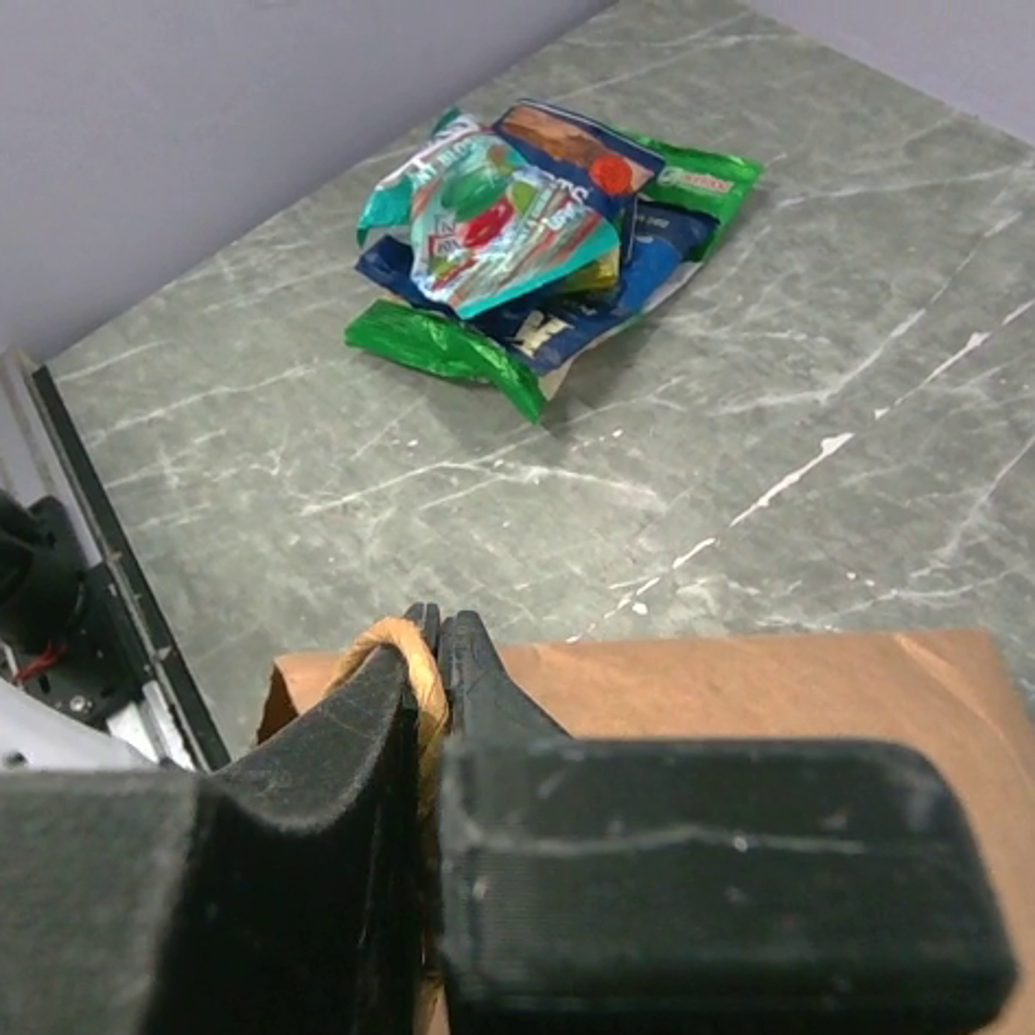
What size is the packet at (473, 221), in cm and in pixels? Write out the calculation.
Real span ≈ 12.2 cm
Edges: (404, 164), (547, 283)
Span in the image = √((547 - 404)² + (283 - 164)²) = 186 px
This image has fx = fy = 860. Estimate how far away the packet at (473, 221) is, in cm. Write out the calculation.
Distance from the camera = focal length × real span / span in the image = 860 × 12.2 / 186 = 56.4 cm
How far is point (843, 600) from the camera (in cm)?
48.6
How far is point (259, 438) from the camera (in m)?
0.651
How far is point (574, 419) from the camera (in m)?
0.591
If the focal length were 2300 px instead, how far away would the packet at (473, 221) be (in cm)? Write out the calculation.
Distance from the camera = focal length × real span / span in the image = 2300 × 12.2 / 186 = 150.9 cm
